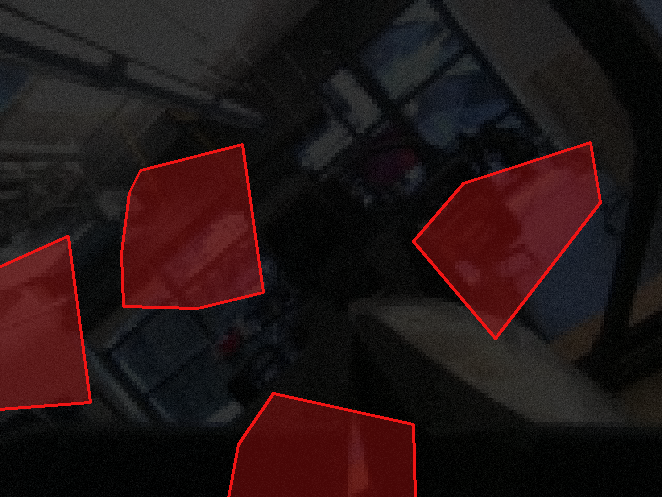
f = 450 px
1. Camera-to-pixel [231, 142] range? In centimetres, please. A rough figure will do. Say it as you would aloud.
four hundred forty-eight centimetres
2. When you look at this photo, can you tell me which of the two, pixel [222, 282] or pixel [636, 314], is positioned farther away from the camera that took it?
pixel [222, 282]
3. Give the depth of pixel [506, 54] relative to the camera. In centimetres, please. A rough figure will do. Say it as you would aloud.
three hundred ninety-eight centimetres
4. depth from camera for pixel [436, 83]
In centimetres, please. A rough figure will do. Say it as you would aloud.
four hundred nineteen centimetres
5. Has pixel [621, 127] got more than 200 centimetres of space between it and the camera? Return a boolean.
true
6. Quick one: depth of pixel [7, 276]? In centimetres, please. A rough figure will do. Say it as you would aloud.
four hundred twenty-six centimetres
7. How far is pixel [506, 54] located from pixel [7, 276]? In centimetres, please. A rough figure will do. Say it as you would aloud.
five hundred sixteen centimetres
